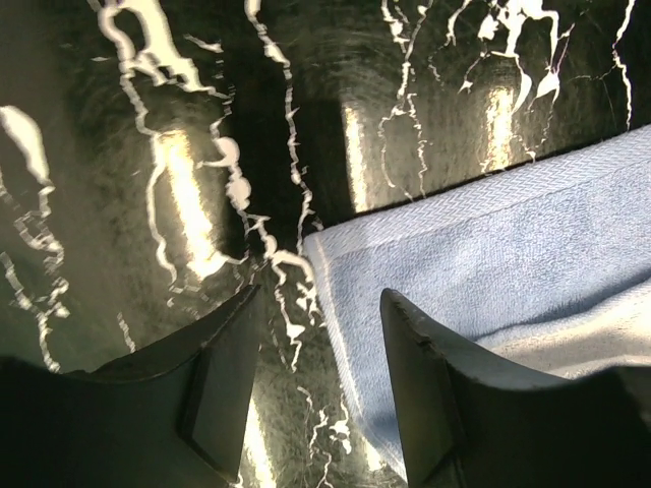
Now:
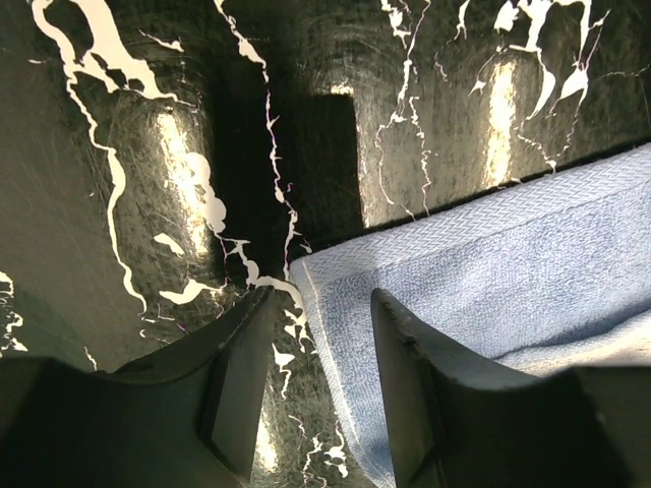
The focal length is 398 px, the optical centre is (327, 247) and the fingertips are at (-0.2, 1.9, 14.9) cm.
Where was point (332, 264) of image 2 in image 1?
[341, 239]
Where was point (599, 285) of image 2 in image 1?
[578, 265]
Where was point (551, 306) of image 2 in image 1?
[536, 284]
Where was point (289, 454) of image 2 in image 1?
[297, 428]
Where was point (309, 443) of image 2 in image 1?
[316, 417]
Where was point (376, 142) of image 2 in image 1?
[380, 132]
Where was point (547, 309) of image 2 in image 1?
[532, 287]
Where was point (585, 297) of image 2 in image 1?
[566, 276]
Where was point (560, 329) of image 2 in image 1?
[546, 308]
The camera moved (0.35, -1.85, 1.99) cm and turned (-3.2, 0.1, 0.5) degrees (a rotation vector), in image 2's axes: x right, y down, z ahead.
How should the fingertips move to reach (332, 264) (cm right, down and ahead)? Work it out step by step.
Match in image 1: (341, 239)
Lens distortion: small
Without the rotation = (341, 239) rotated by (3.2, -0.1, -0.5) degrees = (340, 217)
Parallax in y = 217 - 264 = -47 px
Pixels from centre = 217 - 247 = -30 px
Depth = (focal length * move down - pixels from centre * move ahead) / parallax = (398 * (-1.85) - (-30) * 1.99) / (-47) = (-736.3 - (-59.7)) / (-47) = -676.6 / (-47) = 14.4 cm
Right of the camera = (x - centre x) * depth / focal length = (332 - 327) * 14.4 / 398 = 0.2 cm
Down from the camera = (y - centre y) * depth / focal length = (264 - 247) * 14.4 / 398 = 0.6 cm
Offset = (right, down, depth) - fingertips = (0.2, 0.6, 14.4) - (-0.2, 1.9, 14.9) = (0.4, -1.3, -0.5) cm
Would the fingertips close on that exact spot? maybe
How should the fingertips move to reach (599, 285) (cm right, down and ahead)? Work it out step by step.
Match in image 1: (578, 265)
Lens distortion: small
Without the rotation = (578, 265) rotated by (3.2, -0.1, -0.5) degrees = (577, 241)
Parallax in y = 241 - 285 = -44 px
Pixels from centre = 241 - 247 = -6 px
Depth = (focal length * move down - pixels from centre * move ahead) / parallax = (398 * (-1.85) - (-6) * 1.99) / (-44) = (-736.3 - (-11.94)) / (-44) = -724.36 / (-44) = 16.5 cm
Right of the camera: about 11.5 cm
Down from the camera: about 1.6 cm
Offset = (right, down, depth) - fingertips = (11.5, 1.6, 16.5) - (-0.2, 1.9, 14.9) = (11.7, -0.3, 1.6) cm
Would the fingertips close on that exact spot? no
